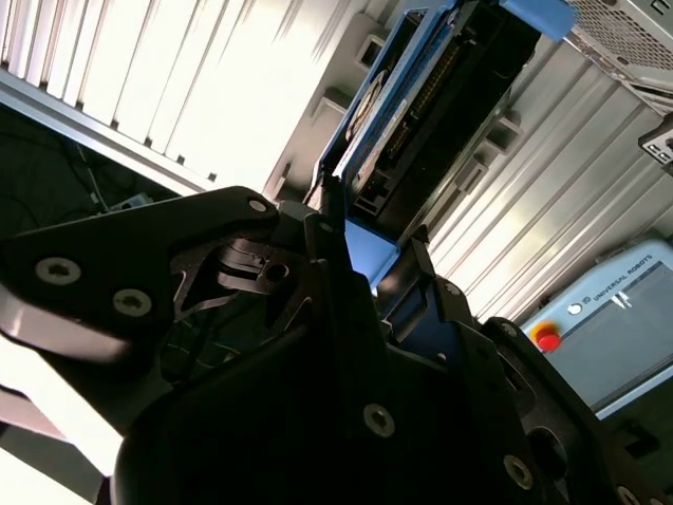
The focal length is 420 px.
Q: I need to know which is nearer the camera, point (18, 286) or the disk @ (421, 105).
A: Point (18, 286)
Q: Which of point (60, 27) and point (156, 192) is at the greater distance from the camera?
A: Point (156, 192)
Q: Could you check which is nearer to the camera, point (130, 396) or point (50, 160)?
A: Point (130, 396)
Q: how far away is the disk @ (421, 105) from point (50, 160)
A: 154.4 cm
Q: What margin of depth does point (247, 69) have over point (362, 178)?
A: 29.0 cm
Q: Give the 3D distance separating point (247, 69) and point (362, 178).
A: 34.8 cm
